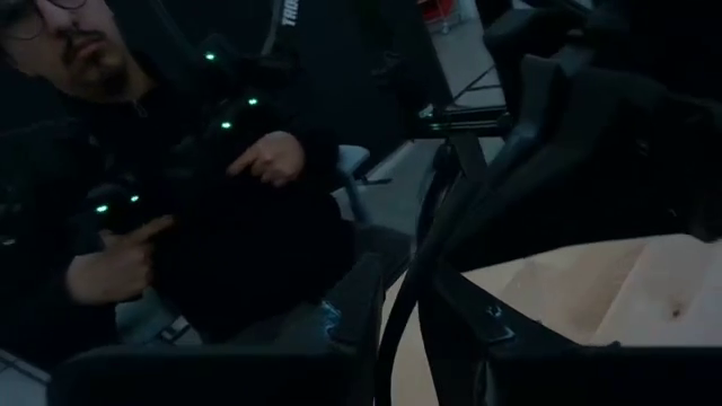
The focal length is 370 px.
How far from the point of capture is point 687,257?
0.946 feet

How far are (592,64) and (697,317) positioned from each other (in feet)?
0.804

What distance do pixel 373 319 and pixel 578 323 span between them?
28.4cm

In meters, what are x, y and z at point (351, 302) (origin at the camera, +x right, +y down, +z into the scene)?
(-0.003, 0.020, 0.073)

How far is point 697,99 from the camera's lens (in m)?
0.084

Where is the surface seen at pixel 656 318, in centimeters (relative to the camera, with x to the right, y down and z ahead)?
(21.2, 8.3, 26.3)

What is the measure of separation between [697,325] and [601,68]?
9.55 inches

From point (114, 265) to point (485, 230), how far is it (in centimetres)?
56.5

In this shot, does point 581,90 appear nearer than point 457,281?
No

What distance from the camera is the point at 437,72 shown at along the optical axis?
2.582m

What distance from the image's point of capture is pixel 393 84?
0.689 metres

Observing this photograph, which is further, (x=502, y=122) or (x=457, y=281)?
(x=502, y=122)

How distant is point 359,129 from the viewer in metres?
2.265

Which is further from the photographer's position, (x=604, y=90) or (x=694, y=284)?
(x=694, y=284)

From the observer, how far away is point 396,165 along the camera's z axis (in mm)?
2511

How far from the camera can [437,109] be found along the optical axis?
2.348 ft

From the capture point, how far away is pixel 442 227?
0.404 ft
